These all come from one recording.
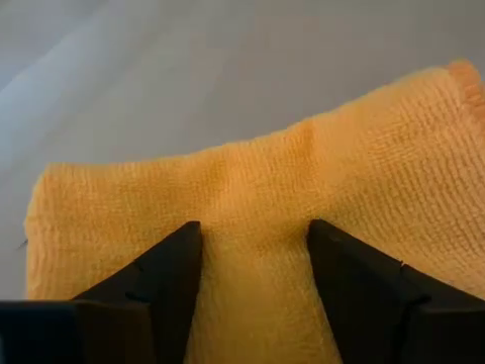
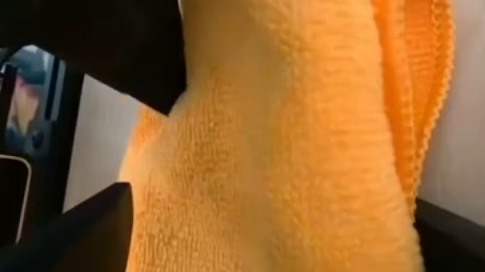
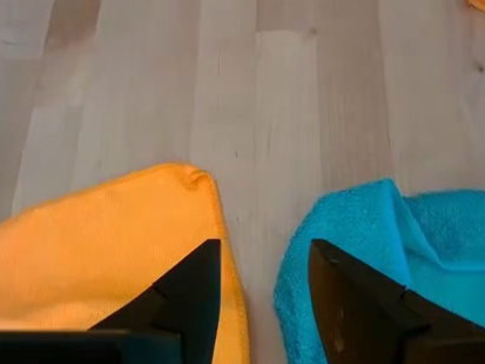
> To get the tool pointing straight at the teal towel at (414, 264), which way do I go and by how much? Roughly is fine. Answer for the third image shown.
Before approaching the teal towel at (414, 264), the arm must first move 4in right and 2in down.
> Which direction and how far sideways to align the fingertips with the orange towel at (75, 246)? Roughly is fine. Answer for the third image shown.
The sideways correction needed to align the end effector with the orange towel at (75, 246) is 5in left.
